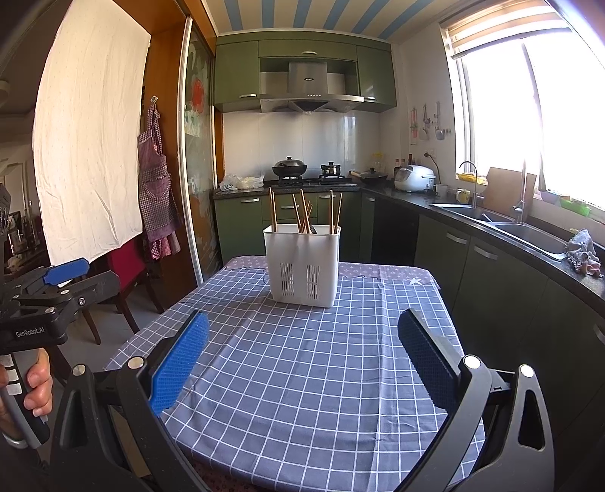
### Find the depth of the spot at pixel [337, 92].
211cm.

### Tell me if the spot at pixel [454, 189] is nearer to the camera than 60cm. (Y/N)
N

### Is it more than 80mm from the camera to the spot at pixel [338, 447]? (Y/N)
Y

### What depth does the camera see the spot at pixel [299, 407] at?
25cm or so.

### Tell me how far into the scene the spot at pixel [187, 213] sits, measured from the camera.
129cm, roughly.

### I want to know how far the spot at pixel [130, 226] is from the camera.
About 105cm.

